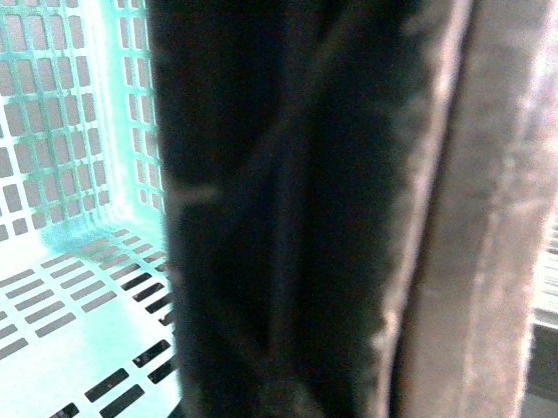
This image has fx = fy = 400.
* **pixel (x=131, y=206) observed depth:** 32.7 cm
* **less depth (pixel (x=16, y=319) vs pixel (x=101, y=145)):** pixel (x=16, y=319)
* **pixel (x=26, y=284) depth value:** 26.7 cm
* **proximity winner pixel (x=107, y=109) vs pixel (x=49, y=7):** pixel (x=49, y=7)
* **pixel (x=105, y=187) z-depth:** 32.2 cm
